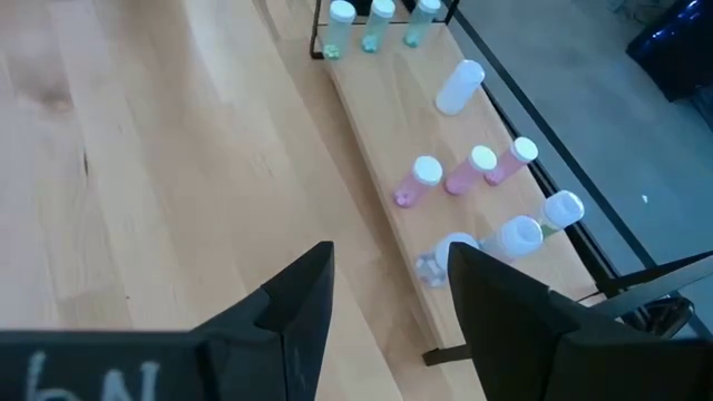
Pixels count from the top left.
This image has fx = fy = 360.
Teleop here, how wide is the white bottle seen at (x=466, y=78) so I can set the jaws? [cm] In reality, the white bottle seen at (x=466, y=78) is 3.4 centimeters wide.
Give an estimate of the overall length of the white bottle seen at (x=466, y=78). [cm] The overall length of the white bottle seen at (x=466, y=78) works out to 6.7 centimeters.
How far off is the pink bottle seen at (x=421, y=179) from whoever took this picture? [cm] In camera coordinates, the pink bottle seen at (x=421, y=179) has a depth of 31.7 centimeters.
